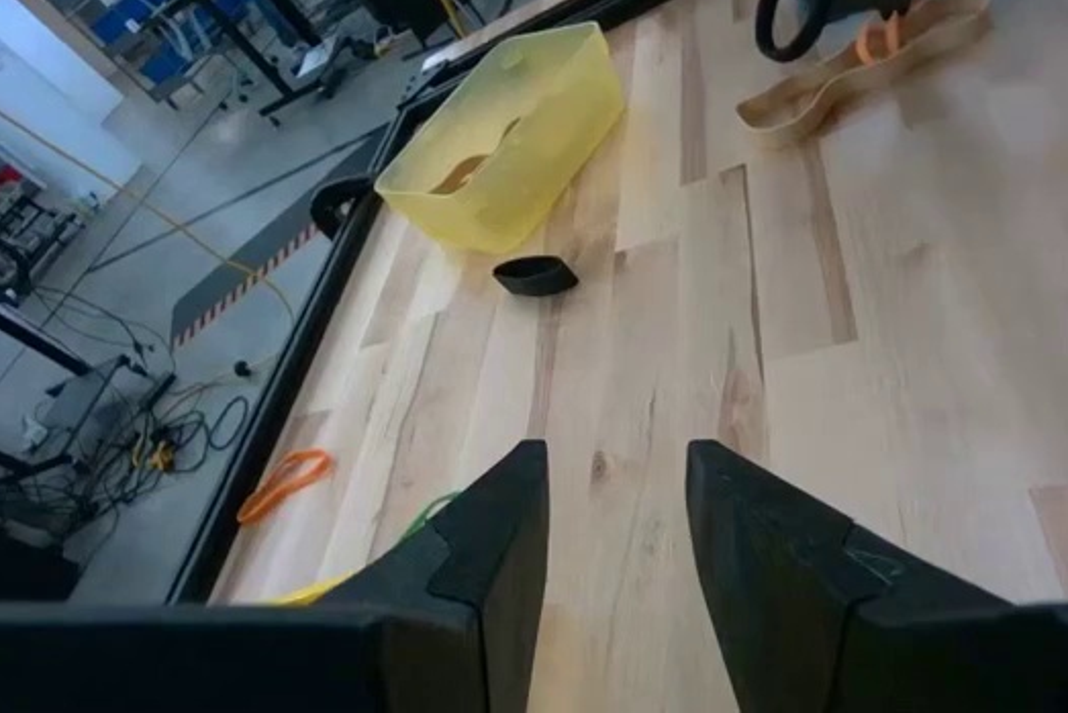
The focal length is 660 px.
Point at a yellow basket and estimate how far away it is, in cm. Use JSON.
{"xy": [478, 174], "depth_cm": 45.2}
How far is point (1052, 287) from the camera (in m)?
0.27
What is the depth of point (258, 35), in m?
4.68
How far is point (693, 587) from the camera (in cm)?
26.7
